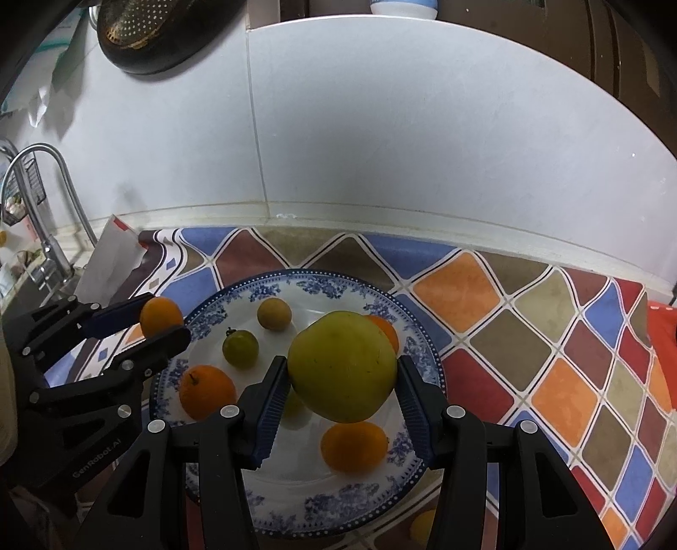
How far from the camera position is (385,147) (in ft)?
0.649

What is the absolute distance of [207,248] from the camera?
0.881 ft

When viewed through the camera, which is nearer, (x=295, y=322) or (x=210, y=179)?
(x=295, y=322)

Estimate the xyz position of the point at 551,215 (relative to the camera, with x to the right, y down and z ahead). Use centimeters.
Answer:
(21.8, -7.8, 19.8)

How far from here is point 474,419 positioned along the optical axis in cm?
6.5

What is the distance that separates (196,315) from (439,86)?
0.930ft

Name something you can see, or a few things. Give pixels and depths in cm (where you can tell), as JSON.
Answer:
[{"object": "tap", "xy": [36, 211]}, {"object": "plate", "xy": [296, 495], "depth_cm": 11.5}, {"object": "colourful diamond-patterned mat", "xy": [550, 339], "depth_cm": 19.3}, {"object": "large yellow-green fruit", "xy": [344, 366], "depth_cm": 9.2}]

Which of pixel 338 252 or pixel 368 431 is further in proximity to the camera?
pixel 338 252

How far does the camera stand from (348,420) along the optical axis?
0.098 m

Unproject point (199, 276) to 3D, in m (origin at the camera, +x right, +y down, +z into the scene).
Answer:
(-0.164, -0.017, 0.267)

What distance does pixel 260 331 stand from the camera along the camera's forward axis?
0.206 metres

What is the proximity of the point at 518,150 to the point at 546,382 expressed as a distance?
204mm

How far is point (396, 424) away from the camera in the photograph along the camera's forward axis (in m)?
0.148

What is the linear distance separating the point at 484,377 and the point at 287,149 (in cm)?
25.9

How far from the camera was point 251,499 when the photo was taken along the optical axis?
10.9cm

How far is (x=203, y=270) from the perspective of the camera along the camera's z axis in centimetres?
27.5

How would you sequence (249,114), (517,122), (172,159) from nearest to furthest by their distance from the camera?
1. (517,122)
2. (249,114)
3. (172,159)

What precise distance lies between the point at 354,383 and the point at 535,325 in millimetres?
219
